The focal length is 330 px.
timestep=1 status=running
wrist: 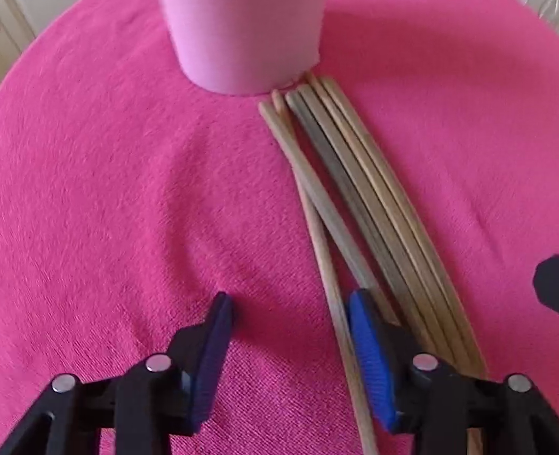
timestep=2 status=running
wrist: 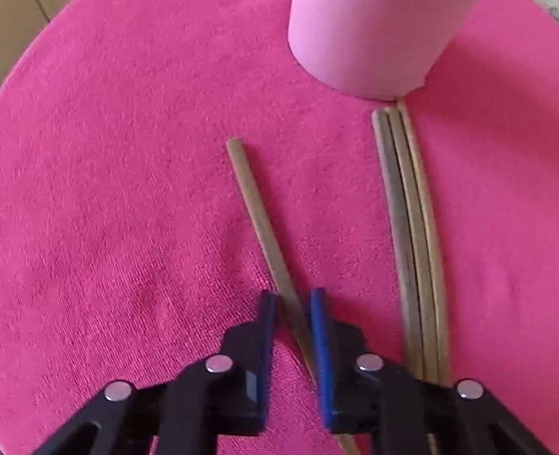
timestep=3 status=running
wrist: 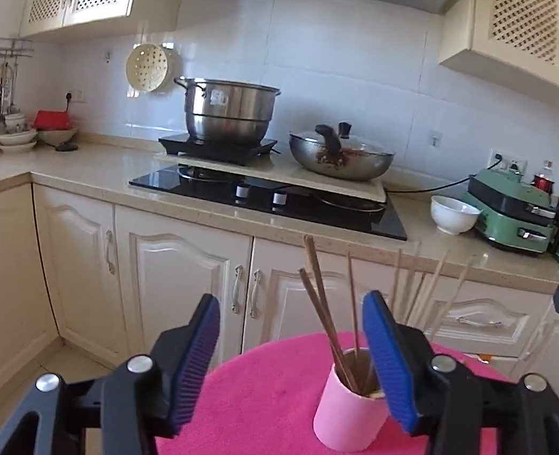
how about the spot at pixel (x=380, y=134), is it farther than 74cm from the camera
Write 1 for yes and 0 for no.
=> 1
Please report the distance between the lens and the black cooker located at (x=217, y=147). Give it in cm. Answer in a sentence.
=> The black cooker located at (x=217, y=147) is at a depth of 89.2cm.
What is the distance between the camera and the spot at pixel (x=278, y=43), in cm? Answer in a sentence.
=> The depth of the spot at pixel (x=278, y=43) is 112.4cm.
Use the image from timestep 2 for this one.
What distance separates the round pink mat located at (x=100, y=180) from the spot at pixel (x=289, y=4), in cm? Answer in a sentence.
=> The straight-line distance between the round pink mat located at (x=100, y=180) and the spot at pixel (x=289, y=4) is 14.3cm.
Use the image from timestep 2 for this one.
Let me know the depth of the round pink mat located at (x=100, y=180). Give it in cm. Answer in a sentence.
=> The round pink mat located at (x=100, y=180) has a depth from the camera of 13.2cm.
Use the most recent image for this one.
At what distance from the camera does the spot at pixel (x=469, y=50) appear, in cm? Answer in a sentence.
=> Looking through the camera, the spot at pixel (x=469, y=50) is about 72.5cm away.
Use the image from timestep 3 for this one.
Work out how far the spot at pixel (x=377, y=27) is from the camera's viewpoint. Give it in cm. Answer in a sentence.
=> The depth of the spot at pixel (x=377, y=27) is 102.3cm.
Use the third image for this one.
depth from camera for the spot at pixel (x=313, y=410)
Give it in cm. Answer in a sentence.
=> Looking through the camera, the spot at pixel (x=313, y=410) is about 37.7cm away.
